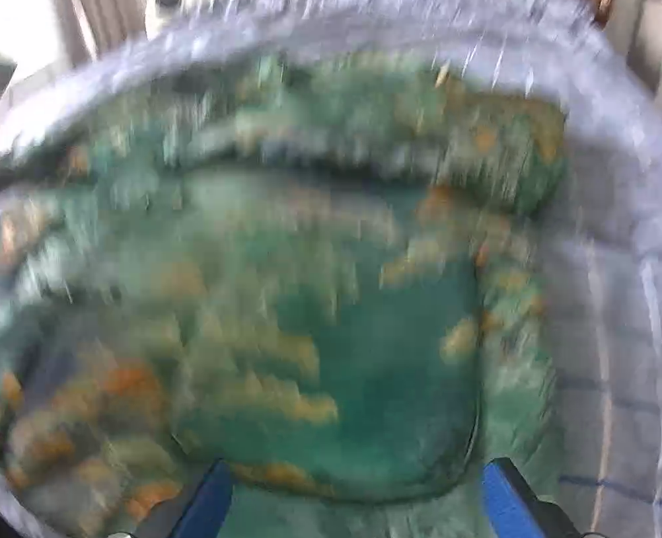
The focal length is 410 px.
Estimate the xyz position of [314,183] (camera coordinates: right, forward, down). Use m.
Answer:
(-0.011, 0.272, -0.058)

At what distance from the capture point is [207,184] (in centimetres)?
28.4

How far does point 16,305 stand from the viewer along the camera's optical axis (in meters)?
0.23

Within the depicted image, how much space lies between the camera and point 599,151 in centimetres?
35.5

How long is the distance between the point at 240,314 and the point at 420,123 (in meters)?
0.23

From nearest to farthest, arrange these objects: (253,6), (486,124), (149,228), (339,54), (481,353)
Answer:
(481,353) < (149,228) < (486,124) < (339,54) < (253,6)

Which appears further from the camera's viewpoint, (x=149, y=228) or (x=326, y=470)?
(x=149, y=228)

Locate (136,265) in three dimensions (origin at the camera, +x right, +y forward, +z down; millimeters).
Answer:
(-121, 233, -7)

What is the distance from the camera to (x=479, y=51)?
0.64 m

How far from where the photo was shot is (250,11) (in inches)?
46.44

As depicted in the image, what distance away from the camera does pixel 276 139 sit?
332 mm

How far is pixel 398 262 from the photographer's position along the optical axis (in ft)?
0.69

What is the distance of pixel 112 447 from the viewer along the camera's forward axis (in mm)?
155

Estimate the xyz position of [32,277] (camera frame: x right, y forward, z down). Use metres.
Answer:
(-0.229, 0.250, -0.006)

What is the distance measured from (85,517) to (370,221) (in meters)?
0.22

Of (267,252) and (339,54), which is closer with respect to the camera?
(267,252)

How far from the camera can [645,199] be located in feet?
0.96

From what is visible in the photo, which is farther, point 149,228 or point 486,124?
point 486,124

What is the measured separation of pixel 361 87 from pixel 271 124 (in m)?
0.11

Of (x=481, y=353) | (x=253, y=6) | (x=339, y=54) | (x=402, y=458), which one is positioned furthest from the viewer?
(x=253, y=6)

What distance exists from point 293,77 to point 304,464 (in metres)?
0.48

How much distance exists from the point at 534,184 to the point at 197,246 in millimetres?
238

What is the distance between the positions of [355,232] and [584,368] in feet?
0.48
